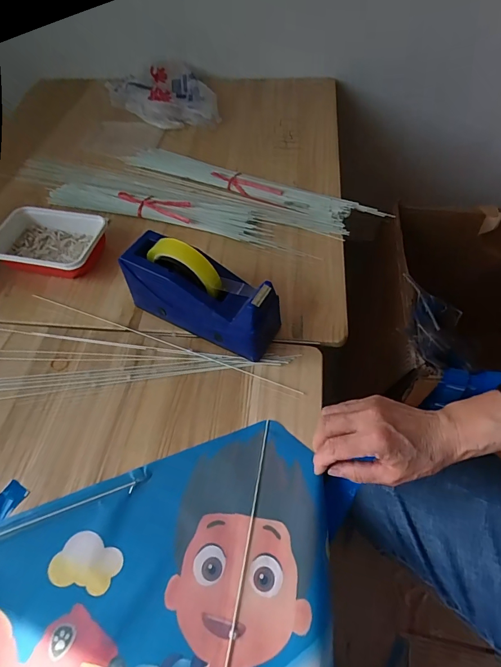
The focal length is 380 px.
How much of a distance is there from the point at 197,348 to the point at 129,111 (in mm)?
674

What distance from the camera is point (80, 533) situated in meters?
0.390

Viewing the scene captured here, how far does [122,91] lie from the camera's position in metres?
0.918

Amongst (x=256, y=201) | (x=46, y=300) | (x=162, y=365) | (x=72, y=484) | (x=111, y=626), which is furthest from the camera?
(x=256, y=201)

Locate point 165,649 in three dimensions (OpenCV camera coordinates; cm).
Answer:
(-7.5, 27.8, 33.7)

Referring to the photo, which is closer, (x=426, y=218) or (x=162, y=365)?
(x=162, y=365)

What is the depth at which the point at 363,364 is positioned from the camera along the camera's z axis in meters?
0.858

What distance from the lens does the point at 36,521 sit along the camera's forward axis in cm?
39.7

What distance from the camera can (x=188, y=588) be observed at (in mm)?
361

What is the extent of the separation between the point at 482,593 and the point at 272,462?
0.230 meters

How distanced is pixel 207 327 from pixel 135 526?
0.234 metres

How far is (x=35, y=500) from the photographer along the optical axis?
414 millimetres

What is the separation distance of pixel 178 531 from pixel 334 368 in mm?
558

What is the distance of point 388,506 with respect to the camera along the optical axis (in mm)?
410

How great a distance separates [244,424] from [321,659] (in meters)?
0.224

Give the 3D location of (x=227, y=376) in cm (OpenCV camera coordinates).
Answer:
(-3.0, 5.5, 49.0)

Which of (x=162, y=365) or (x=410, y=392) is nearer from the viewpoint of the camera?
(x=162, y=365)

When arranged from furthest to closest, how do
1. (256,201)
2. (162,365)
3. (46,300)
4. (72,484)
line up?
(256,201) → (46,300) → (162,365) → (72,484)

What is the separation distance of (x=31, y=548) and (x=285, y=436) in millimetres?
284

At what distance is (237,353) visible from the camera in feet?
1.635

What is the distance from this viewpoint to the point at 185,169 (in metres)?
0.737

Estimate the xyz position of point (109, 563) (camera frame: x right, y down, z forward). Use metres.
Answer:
(-0.138, 0.226, 0.376)

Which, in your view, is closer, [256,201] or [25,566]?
[25,566]
